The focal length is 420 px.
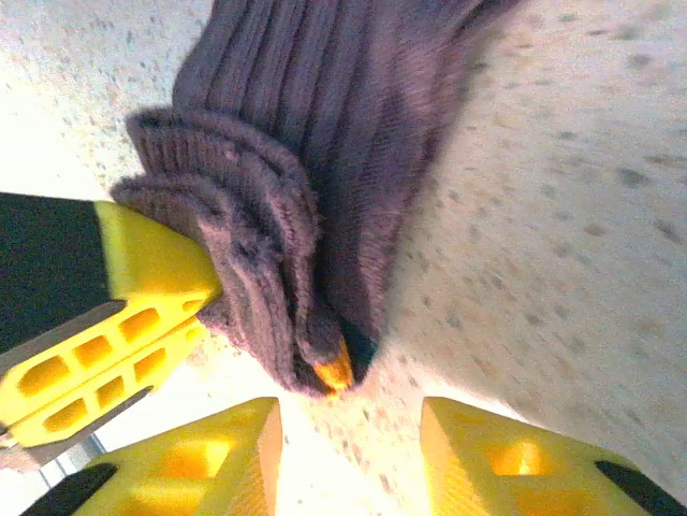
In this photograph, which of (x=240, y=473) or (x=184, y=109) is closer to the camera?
(x=240, y=473)

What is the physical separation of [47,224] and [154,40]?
8.2cm

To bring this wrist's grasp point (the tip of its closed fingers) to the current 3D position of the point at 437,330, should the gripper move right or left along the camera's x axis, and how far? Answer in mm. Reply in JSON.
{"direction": "right", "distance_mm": 22}

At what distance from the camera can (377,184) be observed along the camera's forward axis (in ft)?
0.346

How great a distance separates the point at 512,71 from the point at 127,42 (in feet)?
0.462

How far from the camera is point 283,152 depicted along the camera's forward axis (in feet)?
0.341

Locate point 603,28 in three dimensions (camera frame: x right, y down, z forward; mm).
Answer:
(49, -44, 79)

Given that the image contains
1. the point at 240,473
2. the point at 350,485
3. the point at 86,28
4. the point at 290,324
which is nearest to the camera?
the point at 240,473

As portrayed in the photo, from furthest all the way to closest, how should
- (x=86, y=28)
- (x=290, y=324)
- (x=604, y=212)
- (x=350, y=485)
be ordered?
(x=86, y=28), (x=350, y=485), (x=290, y=324), (x=604, y=212)

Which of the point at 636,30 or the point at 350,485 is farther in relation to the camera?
the point at 350,485

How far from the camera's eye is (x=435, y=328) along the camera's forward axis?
0.353 feet

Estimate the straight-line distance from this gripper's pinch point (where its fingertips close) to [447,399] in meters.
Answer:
0.022

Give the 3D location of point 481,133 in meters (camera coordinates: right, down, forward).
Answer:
(0.031, -0.029, 0.094)

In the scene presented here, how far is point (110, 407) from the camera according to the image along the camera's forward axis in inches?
4.73

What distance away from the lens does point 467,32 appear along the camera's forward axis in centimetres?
9.2

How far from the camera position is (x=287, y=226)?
99 mm

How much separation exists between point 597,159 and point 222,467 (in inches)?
3.47

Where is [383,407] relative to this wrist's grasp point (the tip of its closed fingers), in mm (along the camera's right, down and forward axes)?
(10, 7, 27)

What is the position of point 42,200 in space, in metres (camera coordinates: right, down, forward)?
(-0.079, -0.016, 0.109)

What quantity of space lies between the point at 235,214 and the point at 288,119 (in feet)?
0.105

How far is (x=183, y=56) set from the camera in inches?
5.54

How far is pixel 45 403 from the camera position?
10.1 cm

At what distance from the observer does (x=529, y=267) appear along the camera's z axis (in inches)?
3.67

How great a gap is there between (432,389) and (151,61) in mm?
145

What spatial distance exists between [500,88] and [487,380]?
0.221 ft

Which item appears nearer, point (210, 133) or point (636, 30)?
point (636, 30)

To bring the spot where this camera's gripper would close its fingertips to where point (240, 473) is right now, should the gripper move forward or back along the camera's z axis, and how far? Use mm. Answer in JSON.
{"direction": "back", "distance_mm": 31}
